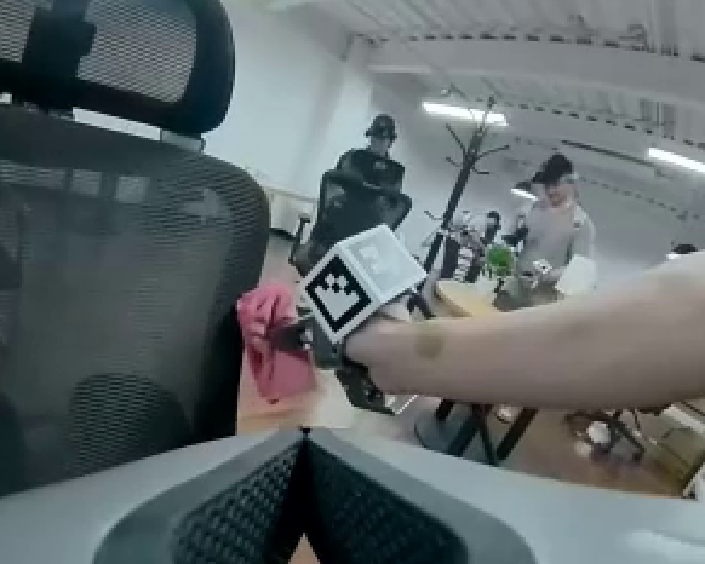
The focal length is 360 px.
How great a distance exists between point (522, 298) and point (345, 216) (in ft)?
3.072

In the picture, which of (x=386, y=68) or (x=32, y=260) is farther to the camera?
(x=386, y=68)

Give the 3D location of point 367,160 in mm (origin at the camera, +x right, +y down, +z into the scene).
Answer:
(81, -605, 1776)

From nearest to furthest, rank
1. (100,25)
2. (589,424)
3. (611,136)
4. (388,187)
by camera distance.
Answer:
(100,25) → (388,187) → (589,424) → (611,136)

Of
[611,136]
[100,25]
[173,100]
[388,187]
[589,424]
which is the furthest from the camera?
[611,136]

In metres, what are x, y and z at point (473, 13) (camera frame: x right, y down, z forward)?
(1.198, -2.451, 2.873)

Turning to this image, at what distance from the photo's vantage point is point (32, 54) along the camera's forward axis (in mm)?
197

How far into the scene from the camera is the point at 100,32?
0.228 metres

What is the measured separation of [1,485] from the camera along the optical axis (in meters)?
0.208

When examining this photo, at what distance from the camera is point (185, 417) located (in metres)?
0.360

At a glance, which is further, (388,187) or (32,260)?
(388,187)

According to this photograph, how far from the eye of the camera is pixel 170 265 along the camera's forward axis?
333mm

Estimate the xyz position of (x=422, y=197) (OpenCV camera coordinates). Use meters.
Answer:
(1.030, -1.217, 5.219)

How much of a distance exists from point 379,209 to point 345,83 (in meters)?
3.202

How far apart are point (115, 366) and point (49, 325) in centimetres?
7.3

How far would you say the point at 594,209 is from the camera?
4.874 m

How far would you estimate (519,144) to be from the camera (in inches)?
201.56

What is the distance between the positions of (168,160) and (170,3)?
152 millimetres

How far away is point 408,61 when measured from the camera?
3920mm

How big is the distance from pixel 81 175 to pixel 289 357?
11.34 inches

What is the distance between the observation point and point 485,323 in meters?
0.288

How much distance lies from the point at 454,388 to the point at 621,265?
225.93 inches

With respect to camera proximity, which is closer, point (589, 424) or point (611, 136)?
point (589, 424)
